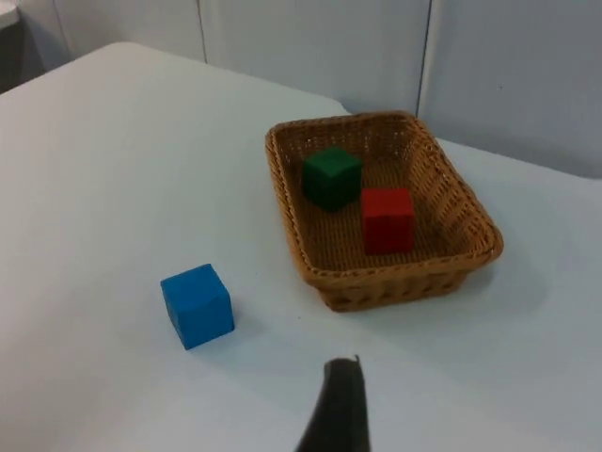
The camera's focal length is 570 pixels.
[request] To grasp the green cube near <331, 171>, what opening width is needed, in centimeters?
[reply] roughly 6.7 cm
